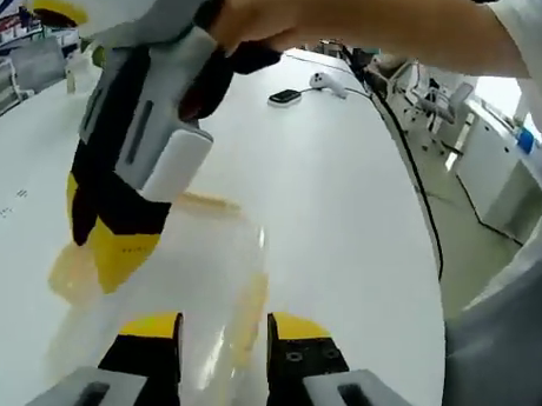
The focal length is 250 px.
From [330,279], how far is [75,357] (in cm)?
25.2

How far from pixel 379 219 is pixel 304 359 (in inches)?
10.92

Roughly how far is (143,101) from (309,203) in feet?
0.85

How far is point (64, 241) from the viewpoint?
208mm

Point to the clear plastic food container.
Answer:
(195,261)

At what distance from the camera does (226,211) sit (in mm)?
287

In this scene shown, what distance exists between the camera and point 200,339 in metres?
0.18

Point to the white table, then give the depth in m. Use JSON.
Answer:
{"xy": [348, 200], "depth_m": 0.338}

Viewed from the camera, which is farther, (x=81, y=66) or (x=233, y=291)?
(x=81, y=66)

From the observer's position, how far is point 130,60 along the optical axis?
8.9cm

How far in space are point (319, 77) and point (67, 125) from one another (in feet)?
2.36

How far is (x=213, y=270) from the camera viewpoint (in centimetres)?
22.9

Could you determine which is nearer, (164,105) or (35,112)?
(164,105)

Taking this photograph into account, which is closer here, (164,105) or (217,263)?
(164,105)

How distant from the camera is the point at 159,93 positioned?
8.2 cm

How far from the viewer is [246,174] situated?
345mm

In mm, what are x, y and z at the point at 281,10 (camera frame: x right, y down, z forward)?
(8, -81, 83)

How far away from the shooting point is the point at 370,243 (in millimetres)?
286

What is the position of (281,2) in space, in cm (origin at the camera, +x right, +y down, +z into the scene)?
(0.9, -8.3, 8.0)
